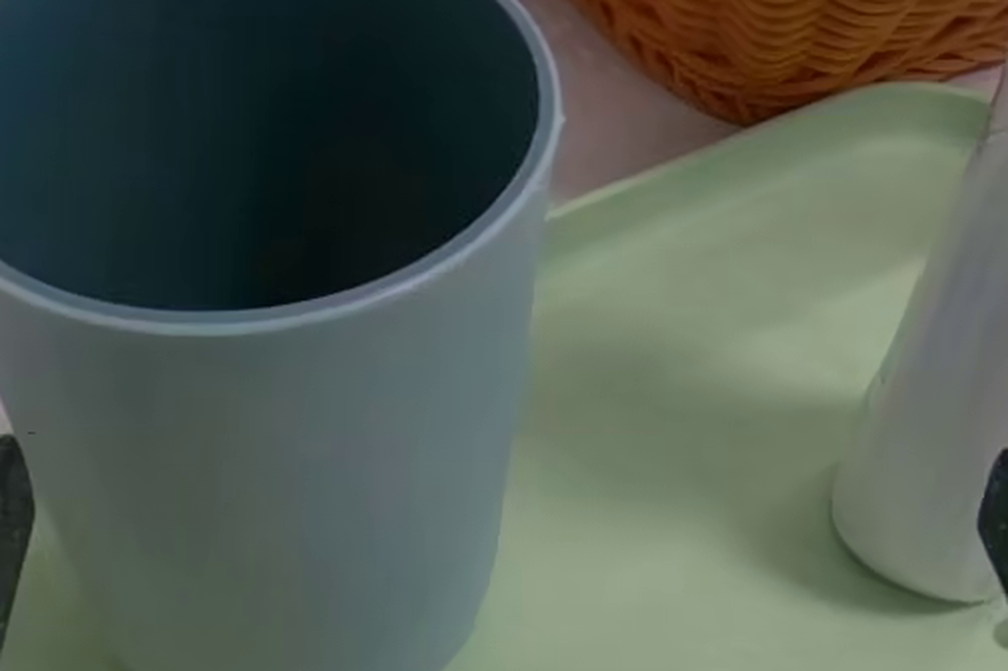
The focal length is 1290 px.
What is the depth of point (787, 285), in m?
0.27
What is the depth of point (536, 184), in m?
0.13
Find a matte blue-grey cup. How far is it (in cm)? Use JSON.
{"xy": [263, 393], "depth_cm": 12.9}
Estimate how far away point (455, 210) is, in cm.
17.6
